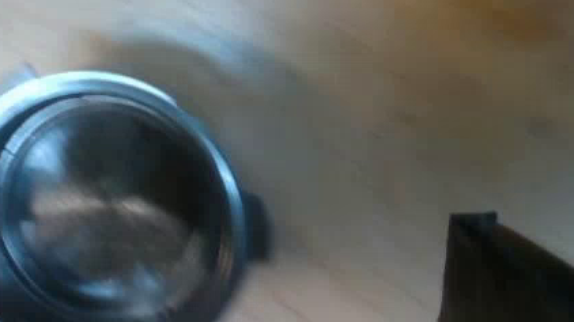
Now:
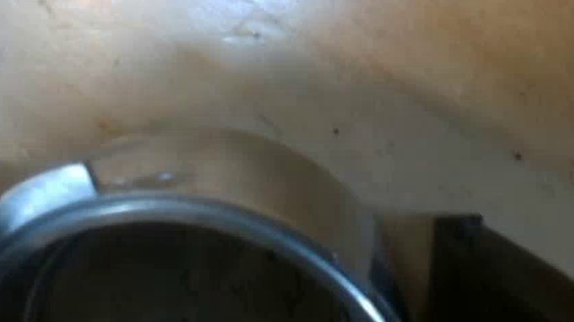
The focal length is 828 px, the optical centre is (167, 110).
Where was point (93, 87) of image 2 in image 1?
[27, 65]
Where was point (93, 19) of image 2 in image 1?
[23, 20]
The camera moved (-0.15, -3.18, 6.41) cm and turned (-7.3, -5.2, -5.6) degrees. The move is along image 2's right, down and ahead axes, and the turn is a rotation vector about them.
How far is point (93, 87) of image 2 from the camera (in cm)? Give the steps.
Same point in image 1: (27, 65)
Lens distortion: small
Without the rotation = (27, 65) rotated by (7.3, 5.2, 5.6) degrees = (112, -51)
Disparity in y = -51 - 87 = -138 px
Pixels from centre = -51 - 110 = -161 px
Depth = (focal length * move down - pixels from centre * move ahead) / disparity = (828 * (-3.18) - (-161) * 6.41) / (-138) = (-2633.04 - (-1032.01)) / (-138) = -1601.03 / (-138) = 11.6 cm
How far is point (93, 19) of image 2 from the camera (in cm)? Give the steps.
Same point in image 1: (23, 20)
Lens distortion: small
Without the rotation = (23, 20) rotated by (7.3, 5.2, 5.6) degrees = (112, -97)
Disparity in y = -97 - 19 = -116 px
Pixels from centre = -97 - 110 = -207 px
Depth = (focal length * move down - pixels from centre * move ahead) / disparity = (828 * (-3.18) - (-207) * 6.41) / (-116) = (-2633.04 - (-1326.87)) / (-116) = -1306.17 / (-116) = 11.3 cm
